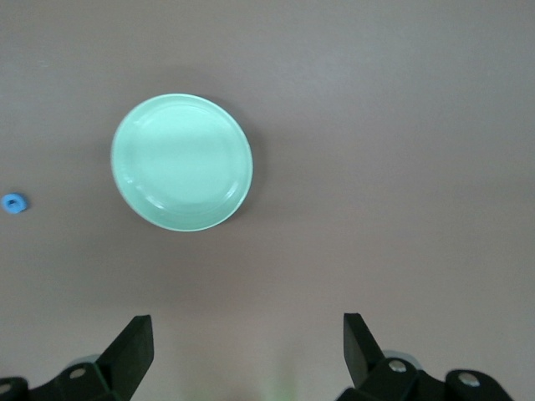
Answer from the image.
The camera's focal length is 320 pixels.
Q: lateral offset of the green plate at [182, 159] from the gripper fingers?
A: 4.5 in left.
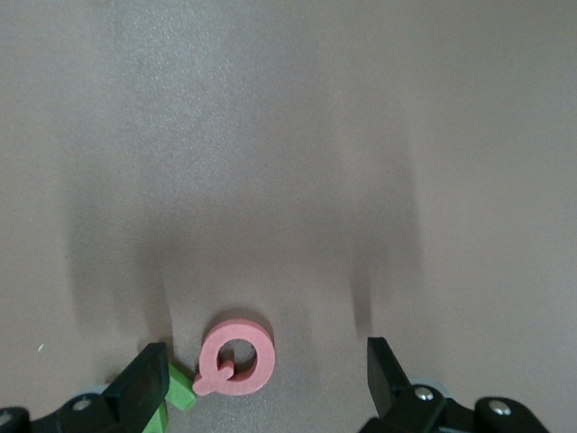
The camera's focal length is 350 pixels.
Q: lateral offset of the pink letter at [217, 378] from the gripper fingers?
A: 0.8 in left.
